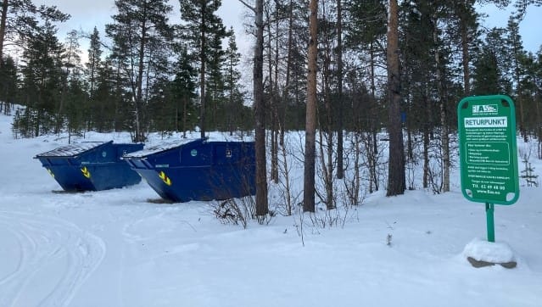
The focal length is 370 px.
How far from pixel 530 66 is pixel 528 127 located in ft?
57.9

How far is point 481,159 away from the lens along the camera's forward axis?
13.2 feet

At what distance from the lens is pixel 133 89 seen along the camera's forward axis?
942 inches

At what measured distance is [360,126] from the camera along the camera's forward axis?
1101 centimetres

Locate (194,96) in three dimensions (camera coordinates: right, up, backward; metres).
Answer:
(-7.03, 5.27, -34.47)

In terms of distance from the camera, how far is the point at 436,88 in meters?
14.2

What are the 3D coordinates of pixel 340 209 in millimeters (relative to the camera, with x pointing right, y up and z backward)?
(1579, -1280, -8492)

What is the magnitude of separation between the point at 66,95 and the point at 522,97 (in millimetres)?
48185

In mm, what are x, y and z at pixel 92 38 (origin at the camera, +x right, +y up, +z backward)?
(-10936, 7056, -22969)

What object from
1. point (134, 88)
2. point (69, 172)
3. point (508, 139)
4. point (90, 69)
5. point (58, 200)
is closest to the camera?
point (508, 139)

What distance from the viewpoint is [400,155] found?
10305 mm

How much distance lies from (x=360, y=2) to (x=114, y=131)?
108ft

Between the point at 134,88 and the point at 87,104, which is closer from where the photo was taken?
the point at 134,88

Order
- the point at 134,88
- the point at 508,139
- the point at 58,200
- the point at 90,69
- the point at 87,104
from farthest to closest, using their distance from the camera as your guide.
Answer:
1. the point at 90,69
2. the point at 87,104
3. the point at 134,88
4. the point at 58,200
5. the point at 508,139

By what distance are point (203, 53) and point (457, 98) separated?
578 inches

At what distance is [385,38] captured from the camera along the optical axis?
1328cm

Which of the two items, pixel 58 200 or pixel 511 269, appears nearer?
pixel 511 269

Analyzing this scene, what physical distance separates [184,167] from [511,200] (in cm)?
908

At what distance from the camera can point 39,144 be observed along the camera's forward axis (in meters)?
23.5

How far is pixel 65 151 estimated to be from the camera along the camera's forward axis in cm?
1379

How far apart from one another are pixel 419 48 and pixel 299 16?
421 cm

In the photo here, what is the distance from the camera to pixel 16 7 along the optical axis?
57.2ft

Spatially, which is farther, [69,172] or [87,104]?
[87,104]
